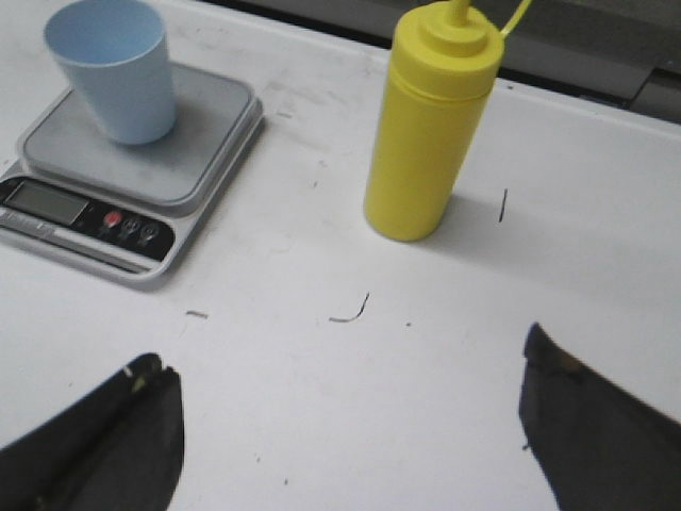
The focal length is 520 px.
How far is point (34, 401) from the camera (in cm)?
32.4
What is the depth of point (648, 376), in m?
0.368
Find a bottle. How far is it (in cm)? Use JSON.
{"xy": [448, 50], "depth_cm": 27.6}
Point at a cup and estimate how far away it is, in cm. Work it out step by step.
Location: (108, 45)
Edge pixels: (78, 94), (165, 38)
Size in pixels = √((165 - 78)² + (94 - 38)²) = 103 px
Actual size ≈ 7.0 cm
Depth = focal length · actual size / size in pixels = 520 · 7.0 / 103 = 35.3 cm
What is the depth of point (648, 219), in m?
0.448
